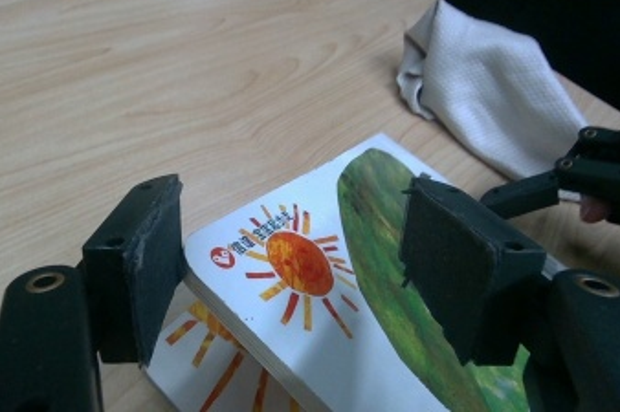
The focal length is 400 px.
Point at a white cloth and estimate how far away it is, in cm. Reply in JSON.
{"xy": [476, 77], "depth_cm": 27.5}
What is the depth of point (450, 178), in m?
0.253
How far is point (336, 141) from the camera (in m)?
0.247
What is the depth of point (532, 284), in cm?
6.8
